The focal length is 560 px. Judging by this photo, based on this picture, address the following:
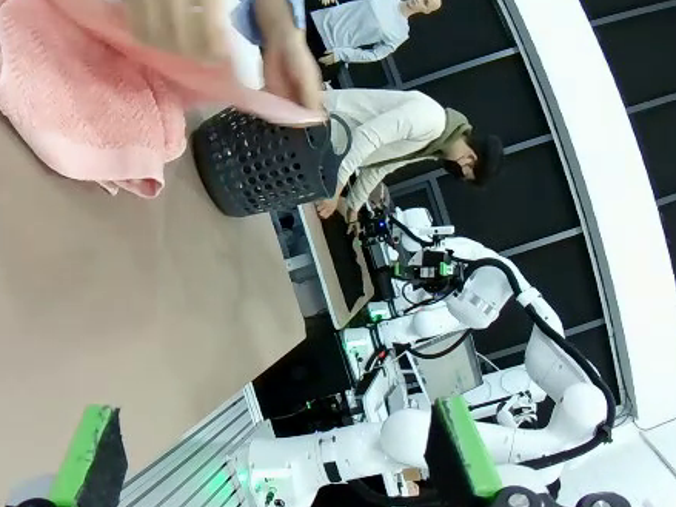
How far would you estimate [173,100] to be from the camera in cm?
68.9

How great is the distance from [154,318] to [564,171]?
492.1cm

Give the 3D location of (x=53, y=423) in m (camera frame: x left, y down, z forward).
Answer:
(0.249, 0.151, 0.433)

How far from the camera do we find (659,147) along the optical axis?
441.1 cm

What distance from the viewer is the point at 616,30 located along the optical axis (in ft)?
14.430

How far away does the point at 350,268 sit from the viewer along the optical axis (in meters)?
2.731

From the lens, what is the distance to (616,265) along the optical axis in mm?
4544

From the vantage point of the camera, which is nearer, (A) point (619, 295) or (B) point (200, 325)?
(B) point (200, 325)

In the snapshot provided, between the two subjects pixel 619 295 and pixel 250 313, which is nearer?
pixel 250 313

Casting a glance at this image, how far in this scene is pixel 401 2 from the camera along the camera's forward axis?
3238 millimetres

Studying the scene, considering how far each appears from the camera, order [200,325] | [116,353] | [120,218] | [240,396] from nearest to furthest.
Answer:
[116,353]
[120,218]
[200,325]
[240,396]

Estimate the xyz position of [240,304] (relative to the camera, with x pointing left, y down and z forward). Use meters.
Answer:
(0.167, 0.088, 0.952)

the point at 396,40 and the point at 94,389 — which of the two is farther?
the point at 396,40

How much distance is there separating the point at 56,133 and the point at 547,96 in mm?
4940

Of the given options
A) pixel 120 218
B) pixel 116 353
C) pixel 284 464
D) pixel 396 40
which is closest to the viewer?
pixel 116 353

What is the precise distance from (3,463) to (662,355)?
5245mm

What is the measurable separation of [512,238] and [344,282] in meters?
3.010

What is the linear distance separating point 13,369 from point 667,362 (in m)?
5.259

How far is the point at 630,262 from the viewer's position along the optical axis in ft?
14.802

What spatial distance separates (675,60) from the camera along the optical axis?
14.103 feet

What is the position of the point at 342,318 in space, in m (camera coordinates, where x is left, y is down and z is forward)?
(-0.021, 0.268, 2.311)

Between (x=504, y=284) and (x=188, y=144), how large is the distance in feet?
2.213

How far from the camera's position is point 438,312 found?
222.7cm
